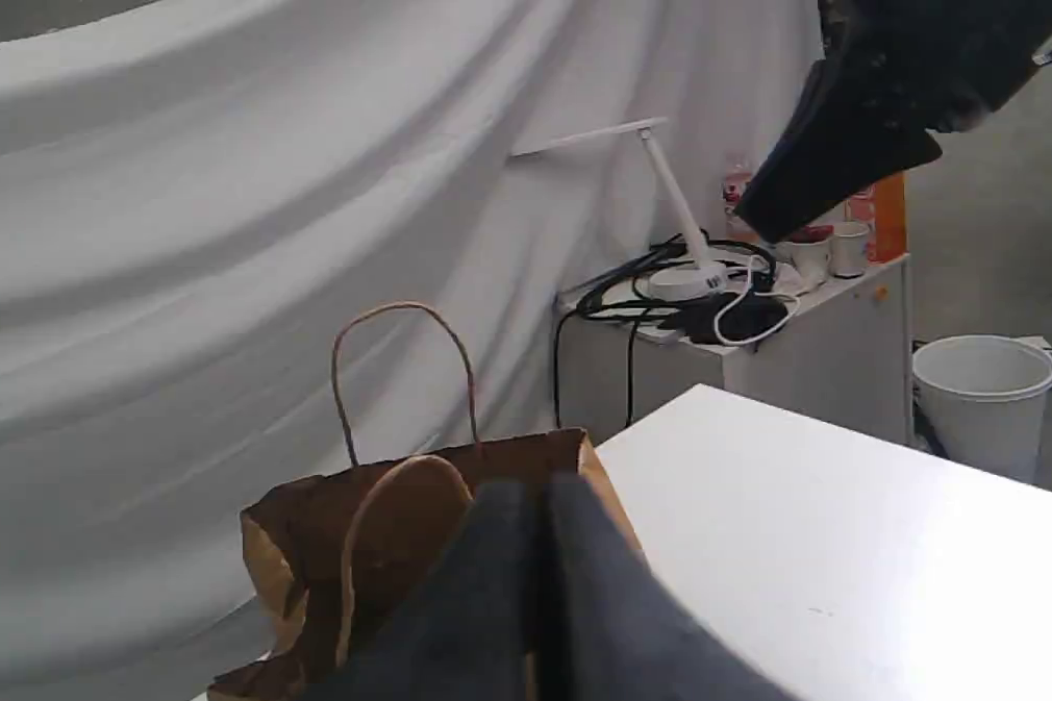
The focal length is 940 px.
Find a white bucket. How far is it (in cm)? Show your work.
Position in the image: (986, 376)
Opposite edges: (919, 387), (1042, 416)
Size in pixels = √((1042 − 919)² + (416 − 387)²) = 126 px
Physical size ≈ 25.9 cm
Distance = focal length × physical size ÷ size in pixels = 940 × 25.9 ÷ 126 = 193.2 cm
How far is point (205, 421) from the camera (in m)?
1.27
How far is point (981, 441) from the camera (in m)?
2.02
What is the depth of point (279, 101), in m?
1.25
